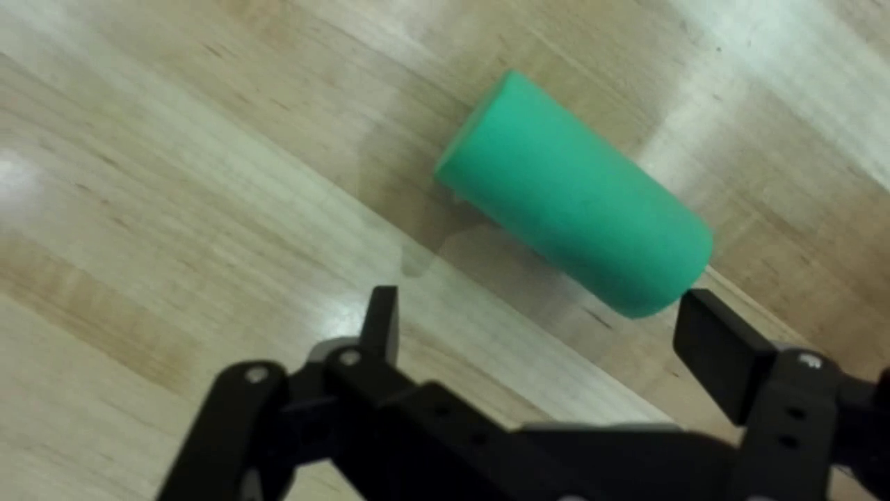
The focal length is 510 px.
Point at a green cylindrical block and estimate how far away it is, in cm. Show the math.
Location: (530, 165)
Edge pixels: (540, 253), (618, 151)
Span in the image = sqrt((618 - 540)^2 + (253 - 151)^2) = 128 px
True span: about 3.6 cm
Distance from the camera = focal length * true span / span in the image = 510 * 3.6 / 128 = 14.3 cm
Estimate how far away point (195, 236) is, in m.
0.180
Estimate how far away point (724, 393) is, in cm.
13.4
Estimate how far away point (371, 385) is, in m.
0.103
